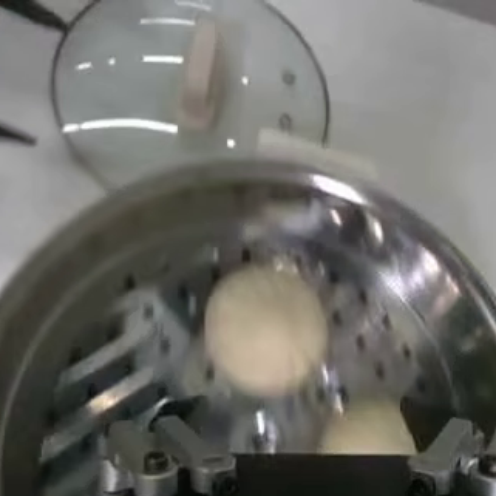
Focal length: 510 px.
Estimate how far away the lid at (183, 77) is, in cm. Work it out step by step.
Actual span ≈ 27.2 cm
Opposite edges: (54, 105), (309, 50)
Span in pixels = √((309 - 54)² + (105 - 50)²) = 261 px
Depth = focal length · actual span / span in pixels = 510 · 27.2 / 261 = 53.1 cm
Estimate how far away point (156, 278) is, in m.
0.314
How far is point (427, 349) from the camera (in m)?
0.310
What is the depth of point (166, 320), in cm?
30.9
